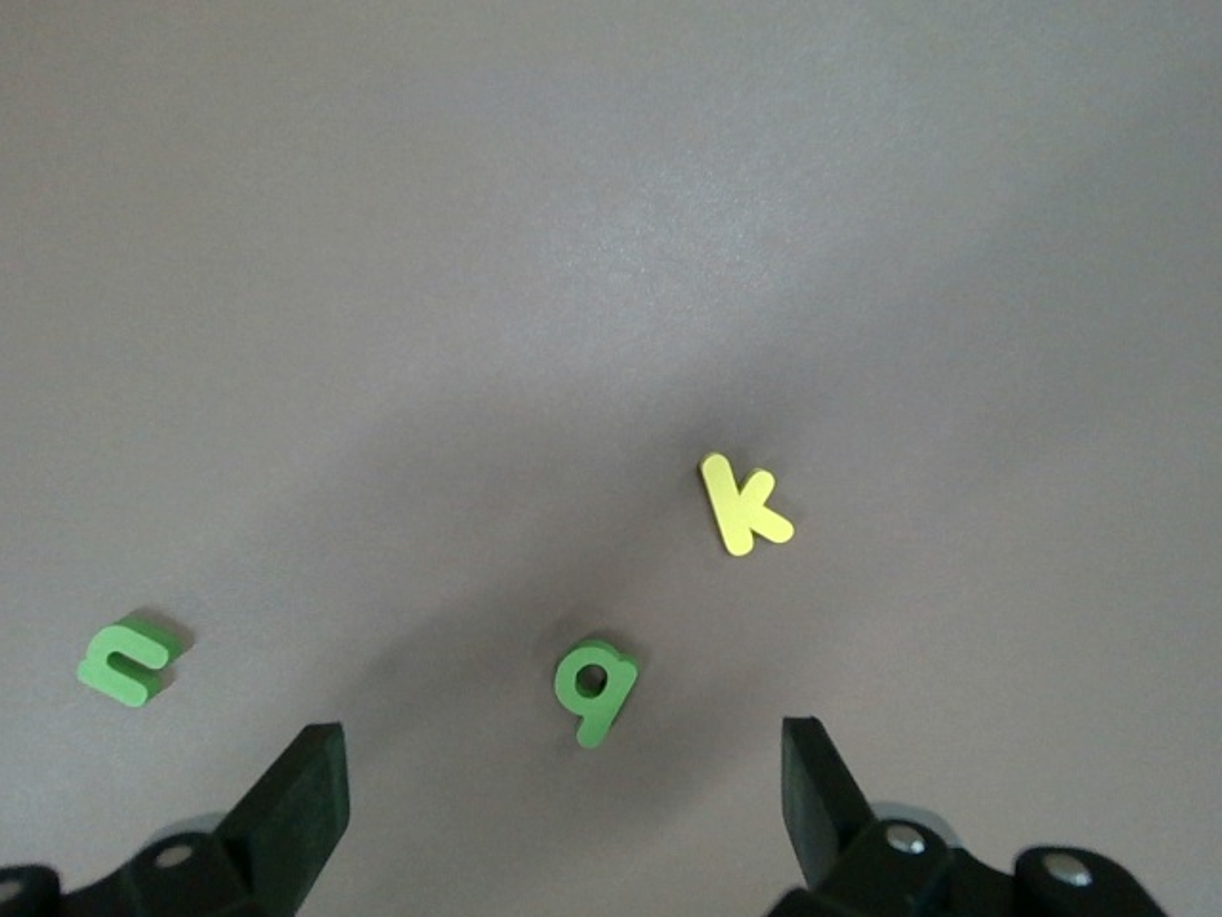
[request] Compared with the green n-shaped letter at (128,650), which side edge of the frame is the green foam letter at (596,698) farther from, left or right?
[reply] Left
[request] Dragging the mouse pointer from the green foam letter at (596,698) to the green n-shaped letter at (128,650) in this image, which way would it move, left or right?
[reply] Left
